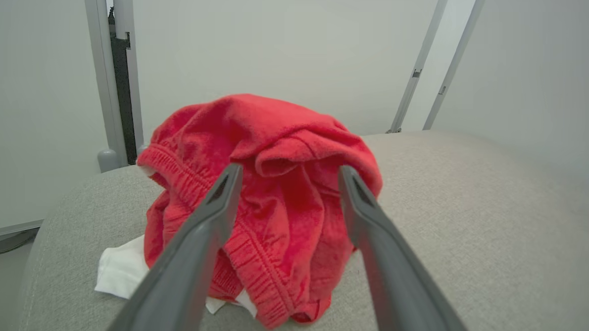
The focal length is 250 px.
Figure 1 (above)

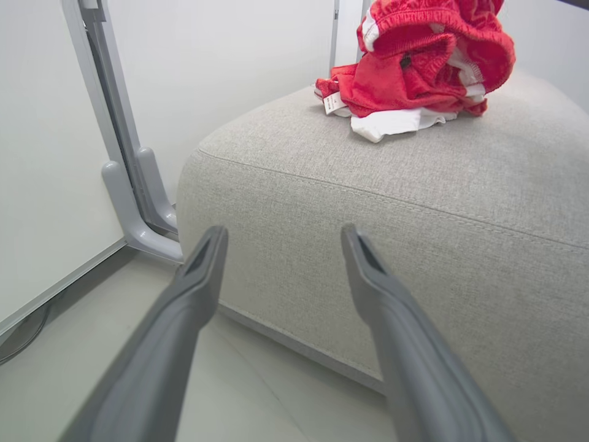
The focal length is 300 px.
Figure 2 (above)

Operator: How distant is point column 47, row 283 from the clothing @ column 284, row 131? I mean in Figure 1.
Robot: Approximately 24.7 cm
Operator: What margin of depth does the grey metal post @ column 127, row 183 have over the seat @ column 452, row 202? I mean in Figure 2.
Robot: Approximately 35.0 cm
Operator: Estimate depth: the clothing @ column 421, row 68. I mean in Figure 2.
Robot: Approximately 30.0 cm
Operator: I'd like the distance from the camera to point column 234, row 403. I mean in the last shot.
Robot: Approximately 44.6 cm
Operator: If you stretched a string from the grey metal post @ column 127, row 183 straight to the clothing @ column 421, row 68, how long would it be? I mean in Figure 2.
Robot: Approximately 56.5 cm
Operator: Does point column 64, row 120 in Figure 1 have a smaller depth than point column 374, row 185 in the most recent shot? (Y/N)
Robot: N
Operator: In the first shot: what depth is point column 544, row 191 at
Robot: Approximately 47.0 cm
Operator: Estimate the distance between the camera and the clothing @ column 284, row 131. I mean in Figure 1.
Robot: Approximately 12.3 cm
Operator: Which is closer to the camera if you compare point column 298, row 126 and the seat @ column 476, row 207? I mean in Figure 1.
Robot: Point column 298, row 126
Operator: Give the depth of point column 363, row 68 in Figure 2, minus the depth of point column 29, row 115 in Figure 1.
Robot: -12.3 cm
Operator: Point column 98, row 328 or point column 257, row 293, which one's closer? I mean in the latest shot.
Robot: Point column 257, row 293
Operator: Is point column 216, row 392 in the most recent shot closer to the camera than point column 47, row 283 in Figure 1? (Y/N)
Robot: N
